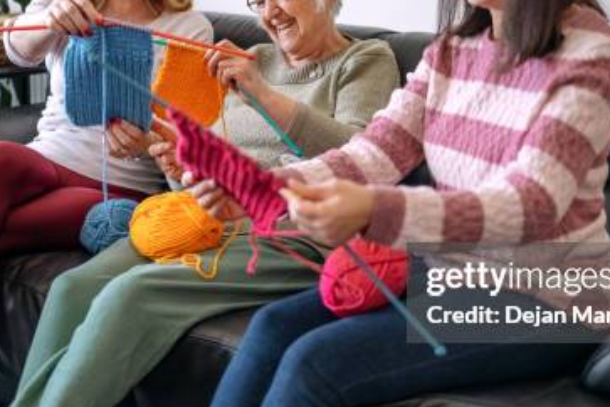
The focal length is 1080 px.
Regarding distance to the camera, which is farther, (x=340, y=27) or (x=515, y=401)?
(x=340, y=27)

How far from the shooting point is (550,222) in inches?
49.2

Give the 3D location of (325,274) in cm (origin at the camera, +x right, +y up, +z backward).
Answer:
(3, -10, -150)

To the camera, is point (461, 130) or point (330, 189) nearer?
point (330, 189)

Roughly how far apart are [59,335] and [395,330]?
1.93 ft

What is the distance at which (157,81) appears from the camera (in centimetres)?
182

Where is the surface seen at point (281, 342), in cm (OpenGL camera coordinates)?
(-3, -19, -147)

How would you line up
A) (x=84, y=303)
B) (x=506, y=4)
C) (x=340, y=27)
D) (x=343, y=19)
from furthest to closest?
1. (x=343, y=19)
2. (x=340, y=27)
3. (x=84, y=303)
4. (x=506, y=4)

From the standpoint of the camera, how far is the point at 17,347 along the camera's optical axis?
1.92 metres

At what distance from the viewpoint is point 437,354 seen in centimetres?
129

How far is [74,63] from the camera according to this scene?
5.91 ft

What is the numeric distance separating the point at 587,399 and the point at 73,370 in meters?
0.73

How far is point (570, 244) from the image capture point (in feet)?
4.46

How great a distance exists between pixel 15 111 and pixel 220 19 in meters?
0.52

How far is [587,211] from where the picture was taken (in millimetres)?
1365

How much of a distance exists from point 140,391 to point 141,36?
0.57m

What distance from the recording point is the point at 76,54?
70.9 inches

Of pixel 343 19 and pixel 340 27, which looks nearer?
pixel 340 27

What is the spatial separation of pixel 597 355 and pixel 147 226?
77cm

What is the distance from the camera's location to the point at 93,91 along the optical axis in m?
1.81

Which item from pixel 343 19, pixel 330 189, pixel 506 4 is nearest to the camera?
pixel 330 189

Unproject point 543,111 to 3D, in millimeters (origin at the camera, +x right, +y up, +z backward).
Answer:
(289, 111, -1304)

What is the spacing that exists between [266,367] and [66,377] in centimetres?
33
